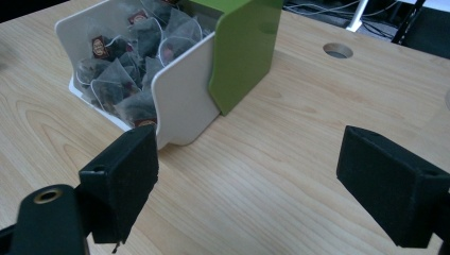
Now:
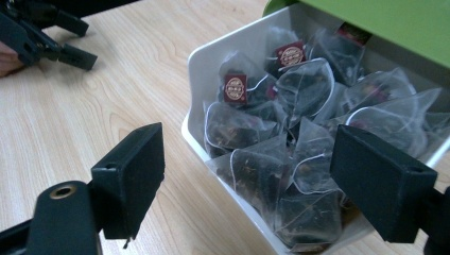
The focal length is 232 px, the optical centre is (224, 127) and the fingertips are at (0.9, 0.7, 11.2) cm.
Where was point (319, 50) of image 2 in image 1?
[149, 12]
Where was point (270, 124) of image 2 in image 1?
[129, 68]
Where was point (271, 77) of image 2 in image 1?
[125, 37]
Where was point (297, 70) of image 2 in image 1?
[137, 27]
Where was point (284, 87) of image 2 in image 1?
[132, 40]
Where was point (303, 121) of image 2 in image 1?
[147, 59]
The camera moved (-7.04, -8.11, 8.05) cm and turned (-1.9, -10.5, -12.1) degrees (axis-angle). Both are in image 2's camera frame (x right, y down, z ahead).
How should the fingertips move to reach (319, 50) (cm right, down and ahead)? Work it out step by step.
Match in image 1: (149, 12)
Lens distortion: small
Corrected for the turn = (149, 12) rotated by (1.9, 10.5, 12.1) degrees = (218, -3)
Shift in x = 218 - 319 = -101 px
Pixels from centre = 218 - 224 = -6 px
Depth = (focal length * move right - pixels from centre * move ahead) / shift = (232 * (-7.04) - (-6) * 8.05) / (-101) = (-1633.28 - (-48.3)) / (-101) = -1584.98 / (-101) = 15.7 cm
Right of the camera = (x - centre x) * depth / focal length = (319 - 224) * 15.7 / 232 = 6.4 cm
Down from the camera = (y - centre y) * depth / focal length = (50 - 127) * 15.7 / 232 = -5.2 cm
Offset = (right, down, depth) - fingertips = (6.4, -5.2, 15.7) - (0.9, 0.7, 11.2) = (5.5, -5.9, 4.5) cm
Would the fingertips close on that exact spot? no
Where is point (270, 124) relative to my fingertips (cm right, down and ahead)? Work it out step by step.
Match in image 1: (129, 68)
Lens distortion: small
Corrected for the turn = (129, 68) rotated by (1.9, 10.5, 12.1) degrees = (189, 49)
Shift in x = 189 - 270 = -81 px
Pixels from centre = 189 - 224 = -35 px
Depth = (focal length * move right - pixels from centre * move ahead) / shift = (232 * (-7.04) - (-35) * 8.05) / (-81) = (-1633.28 - (-281.75)) / (-81) = -1351.53 / (-81) = 16.7 cm
Right of the camera = (x - centre x) * depth / focal length = (270 - 224) * 16.7 / 232 = 3.3 cm
Down from the camera = (y - centre y) * depth / focal length = (124 - 127) * 16.7 / 232 = -0.2 cm
Offset = (right, down, depth) - fingertips = (3.3, -0.2, 16.7) - (0.9, 0.7, 11.2) = (2.4, -0.9, 5.5) cm
Would the fingertips close on that exact spot? no
